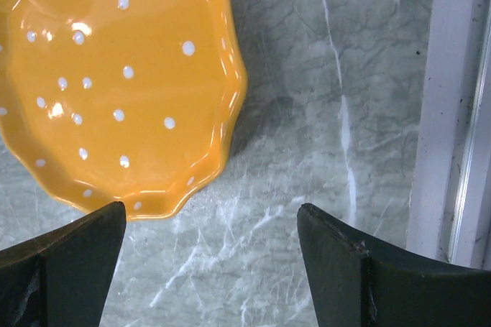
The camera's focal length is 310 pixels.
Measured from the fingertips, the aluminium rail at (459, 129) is 14.7 cm away.
